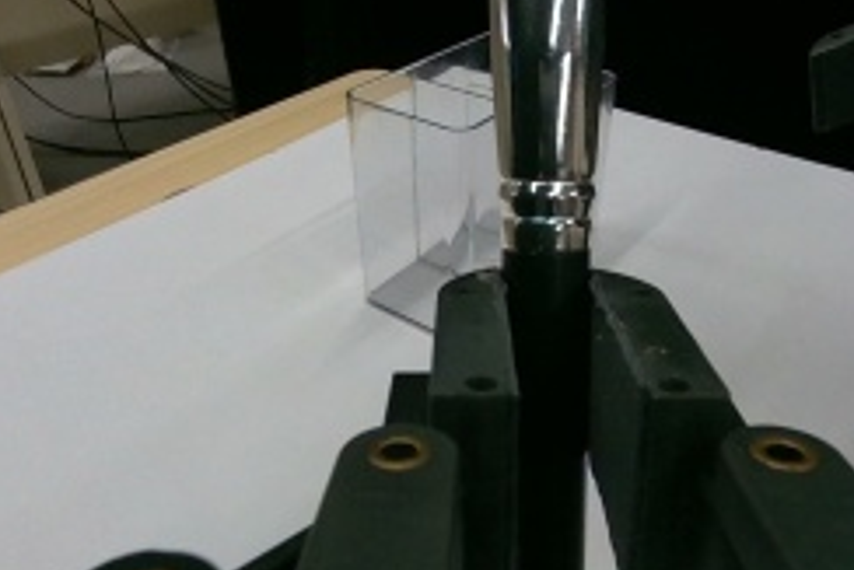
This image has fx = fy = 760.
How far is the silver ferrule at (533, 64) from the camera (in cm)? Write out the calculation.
Real size ≈ 1.2 cm
Edges: (491, 64), (600, 64)
Size in the image = 600 - 491 = 109 px
Depth = focal length · real size / size in the image = 760 · 1.2 / 109 = 8.4 cm
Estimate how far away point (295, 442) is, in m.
0.281
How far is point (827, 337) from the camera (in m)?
0.338
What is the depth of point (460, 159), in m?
0.282
